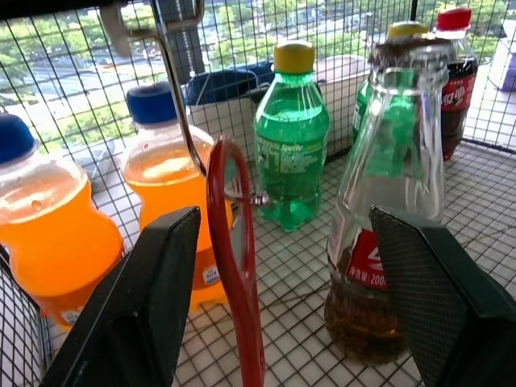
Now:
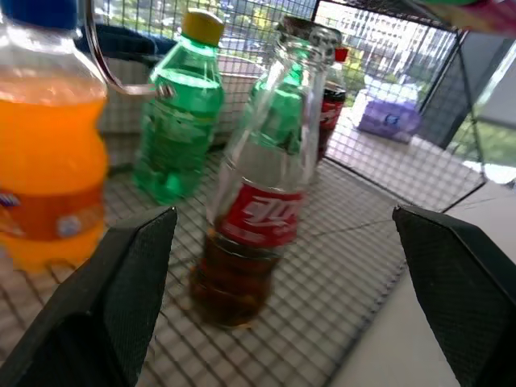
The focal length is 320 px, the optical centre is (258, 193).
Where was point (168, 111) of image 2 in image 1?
[277, 147]
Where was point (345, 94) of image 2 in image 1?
[475, 62]
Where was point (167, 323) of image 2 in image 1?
[310, 359]
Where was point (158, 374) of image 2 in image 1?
out of view
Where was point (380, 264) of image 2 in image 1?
out of view
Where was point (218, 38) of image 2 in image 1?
[311, 62]
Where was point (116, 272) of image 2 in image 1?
on the gripper
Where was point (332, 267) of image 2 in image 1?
hidden
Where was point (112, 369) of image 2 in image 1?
on the gripper
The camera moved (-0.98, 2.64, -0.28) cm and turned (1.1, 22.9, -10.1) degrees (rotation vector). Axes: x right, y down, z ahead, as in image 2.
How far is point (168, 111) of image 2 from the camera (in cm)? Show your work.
In image 1: (277, 147)
Lens distortion: small
Without the rotation = (277, 147) rotated by (-1.1, -22.9, 10.1) degrees = (153, 143)
Disparity in y = 143 − 111 = 32 px
Pixels from centre = 143 − 193 = -50 px
Depth = (focal length × move down − pixels from centre × move ahead) ÷ disparity = (320 × 2.64 − (-50) × (-0.28)) ÷ 32 = (844.8 − 14) ÷ 32 = 830.8 ÷ 32 = 26.0 cm
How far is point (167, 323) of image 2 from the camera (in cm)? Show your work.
In image 1: (310, 359)
Lens distortion: small
Without the rotation = (310, 359) rotated by (-1.1, -22.9, 10.1) degrees = (148, 368)
Disparity in y = 368 − 323 = 45 px
Pixels from centre = 368 − 193 = 175 px
Depth = (focal length × move down − pixels from centre × move ahead) ÷ disparity = (320 × 2.64 − 175 × (-0.28)) ÷ 45 = (844.8 − (-49)) ÷ 45 = 893.8 ÷ 45 = 19.9 cm
